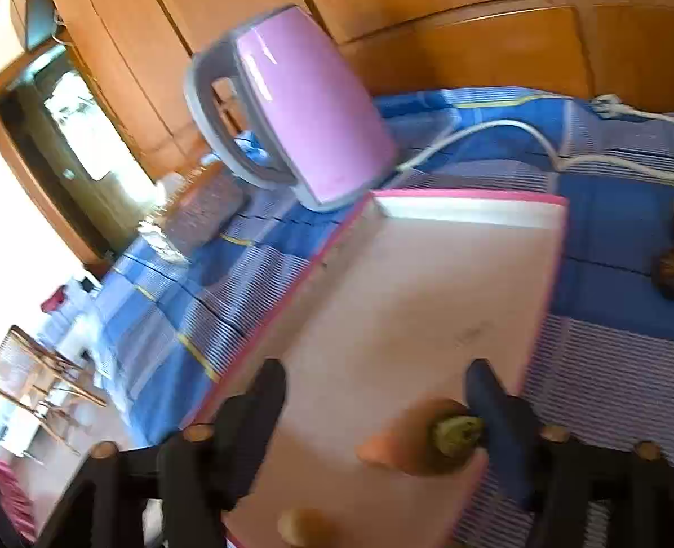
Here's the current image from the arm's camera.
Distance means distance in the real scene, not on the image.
How far is the spot at pixel (x=261, y=237) away from the spot at pixel (x=468, y=169)? Tell me briefly.
Answer: About 27.8 centimetres apart.
If I drew a straight line from the spot at pixel (x=274, y=493) to the spot at pixel (x=111, y=63), how long would it be? Answer in a sentence.
Answer: They're about 133.5 centimetres apart.
What's the camera's distance to the spot at pixel (x=261, y=237)? Tell me briefly.
Answer: About 46.2 centimetres.
How far away from the viewer does the spot at pixel (x=331, y=258) sit? Tell me briefly.
Answer: Looks like 31.1 centimetres.
Is the distance from the camera to the spot at pixel (x=468, y=169) greater than the distance to the spot at pixel (x=111, y=63)? Answer yes or no.
Answer: no
Order the spot at pixel (x=267, y=525) and the spot at pixel (x=436, y=453) by distance to the camera: which is closest? Answer in a sentence.
Answer: I'd say the spot at pixel (x=436, y=453).
